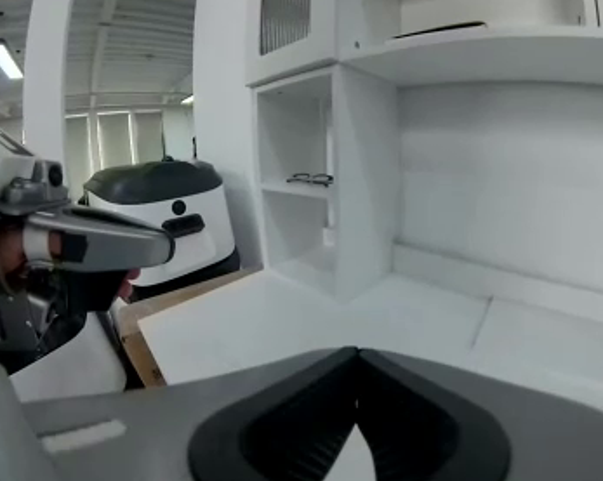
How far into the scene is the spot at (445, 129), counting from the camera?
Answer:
Around 51.6 centimetres.
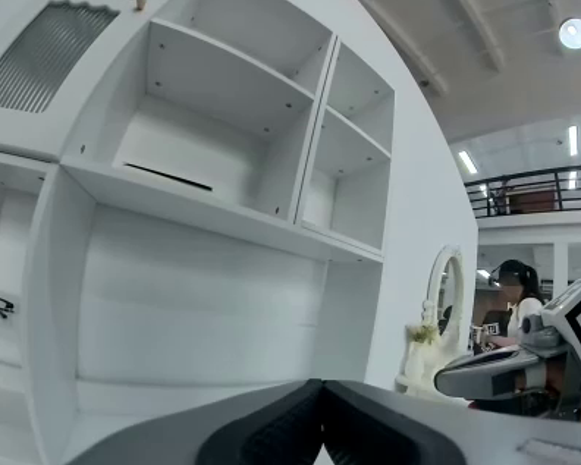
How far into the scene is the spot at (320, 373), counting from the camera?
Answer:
Around 62.9 centimetres.
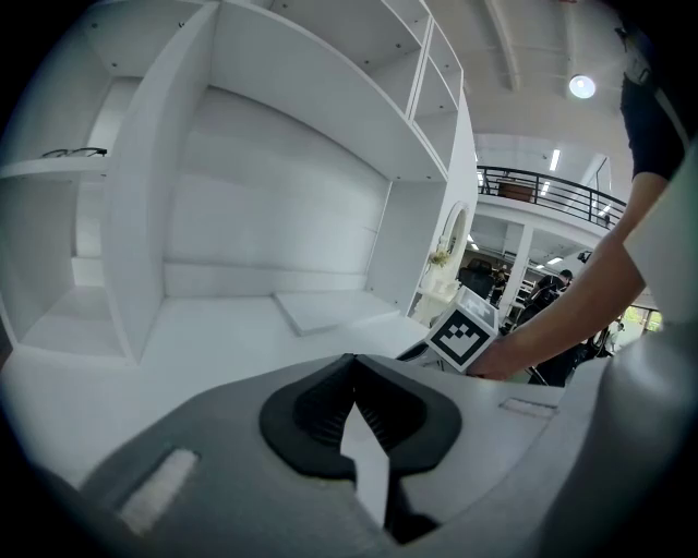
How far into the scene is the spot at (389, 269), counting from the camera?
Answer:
Around 64.8 centimetres.
